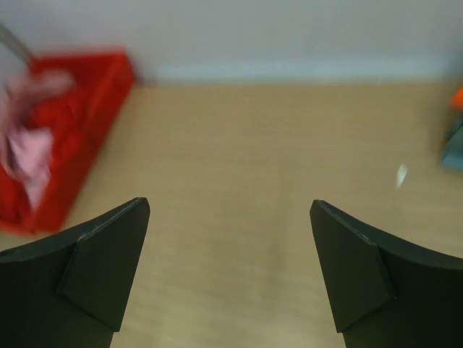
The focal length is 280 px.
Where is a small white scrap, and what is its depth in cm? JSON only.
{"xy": [401, 173], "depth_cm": 41.8}
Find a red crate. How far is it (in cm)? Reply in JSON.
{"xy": [109, 80], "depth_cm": 59.0}
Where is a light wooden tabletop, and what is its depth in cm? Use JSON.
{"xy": [239, 138], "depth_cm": 52.4}
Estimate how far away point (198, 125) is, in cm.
56.4
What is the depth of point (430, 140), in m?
0.429
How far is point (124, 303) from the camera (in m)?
0.121
